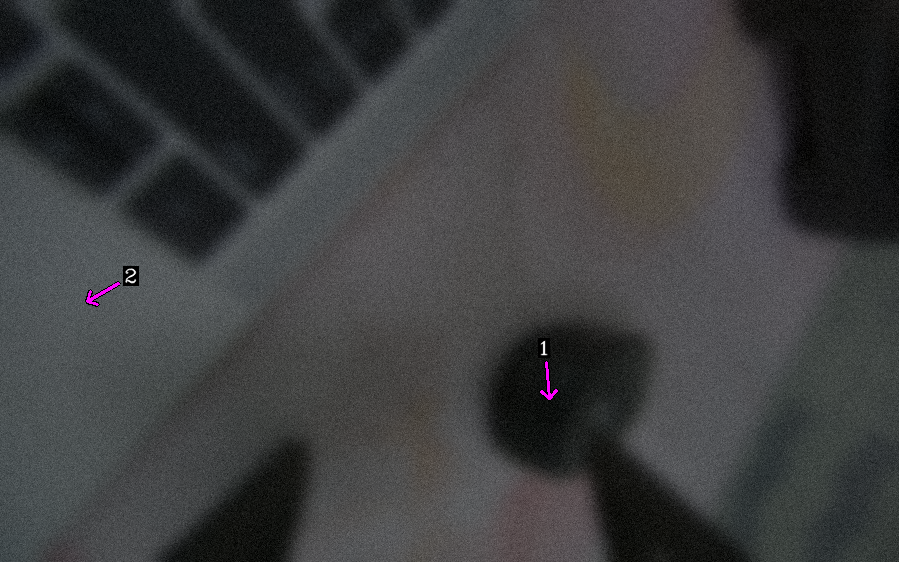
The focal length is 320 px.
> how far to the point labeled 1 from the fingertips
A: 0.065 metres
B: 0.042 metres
B: 0.042 metres
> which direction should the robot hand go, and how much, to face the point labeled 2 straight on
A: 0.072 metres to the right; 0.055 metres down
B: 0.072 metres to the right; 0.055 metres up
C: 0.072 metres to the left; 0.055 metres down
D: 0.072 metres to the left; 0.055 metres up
D: 0.072 metres to the left; 0.055 metres up
